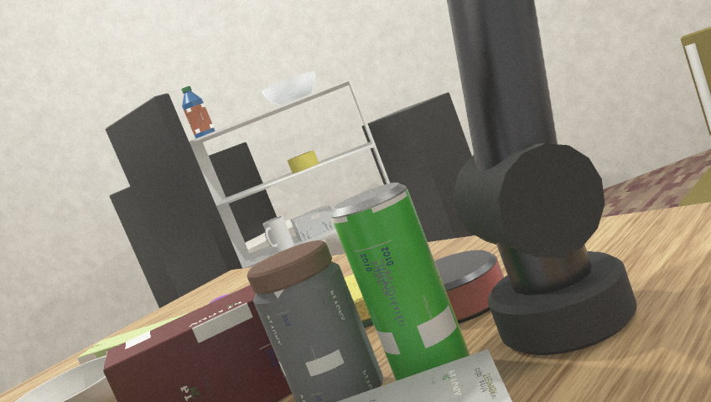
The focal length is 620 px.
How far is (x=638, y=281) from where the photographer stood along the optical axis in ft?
1.469

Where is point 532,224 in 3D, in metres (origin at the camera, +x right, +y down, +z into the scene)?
(0.107, 0.014, 0.375)

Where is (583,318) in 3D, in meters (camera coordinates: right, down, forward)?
(0.139, 0.072, 0.378)

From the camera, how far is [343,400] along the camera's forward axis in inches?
15.38

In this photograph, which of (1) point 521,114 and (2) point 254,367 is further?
(2) point 254,367

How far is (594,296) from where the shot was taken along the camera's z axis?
0.378 m

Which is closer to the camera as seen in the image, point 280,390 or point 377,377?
point 377,377

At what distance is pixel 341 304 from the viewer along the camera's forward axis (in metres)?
0.414

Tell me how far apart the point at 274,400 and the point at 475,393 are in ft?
0.657

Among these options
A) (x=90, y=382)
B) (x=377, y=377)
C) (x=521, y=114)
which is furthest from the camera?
(x=90, y=382)

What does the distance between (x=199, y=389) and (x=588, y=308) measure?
282 millimetres

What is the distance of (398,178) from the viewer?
9.266ft

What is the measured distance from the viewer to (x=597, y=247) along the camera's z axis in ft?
1.792

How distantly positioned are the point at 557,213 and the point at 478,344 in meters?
0.123

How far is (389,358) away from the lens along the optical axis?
40.9 cm

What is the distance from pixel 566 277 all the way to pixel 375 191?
0.439 ft

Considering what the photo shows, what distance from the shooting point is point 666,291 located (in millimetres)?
417

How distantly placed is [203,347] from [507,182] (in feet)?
0.839

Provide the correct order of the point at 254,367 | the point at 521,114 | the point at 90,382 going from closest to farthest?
the point at 521,114
the point at 254,367
the point at 90,382

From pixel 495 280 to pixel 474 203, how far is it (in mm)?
120

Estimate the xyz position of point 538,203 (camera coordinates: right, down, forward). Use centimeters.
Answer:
(11.1, 0.1, 37.5)

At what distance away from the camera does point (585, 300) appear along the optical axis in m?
0.377
